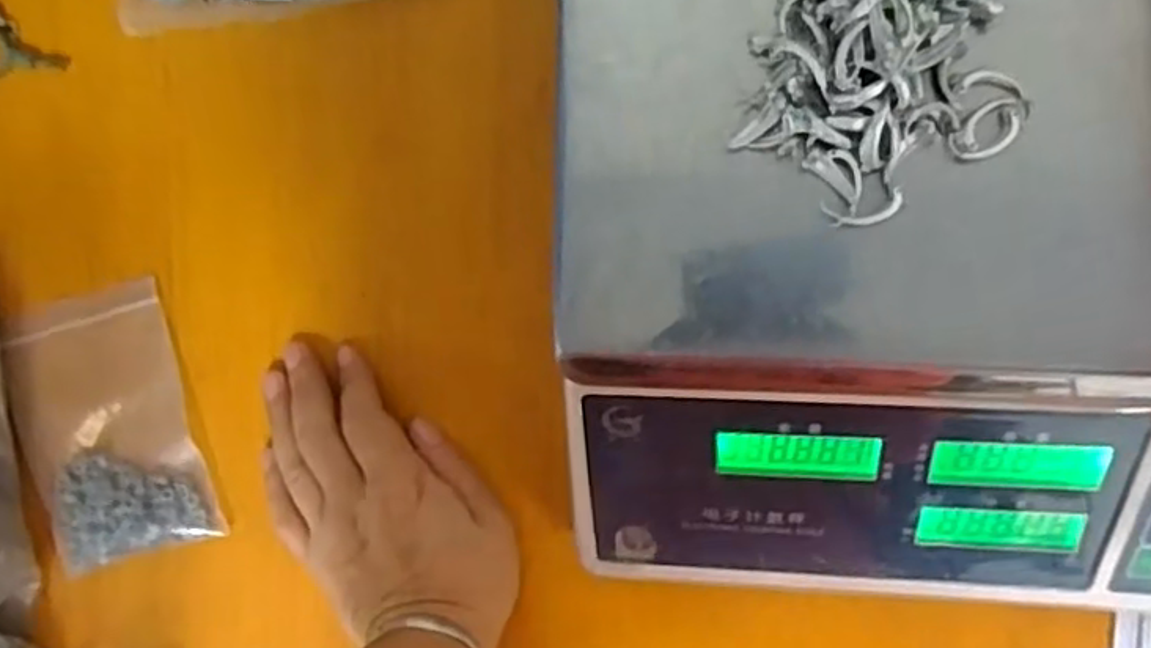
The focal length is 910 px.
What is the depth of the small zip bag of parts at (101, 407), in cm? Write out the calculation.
Edge pixels: (67, 299), (143, 553)
Actual size ≈ 12.1 cm
Size in the image = √((143 - 67)² + (553 - 299)²) = 265 px
Depth = focal length × actual size / size in the image = 910 × 12.1 / 265 = 41.6 cm
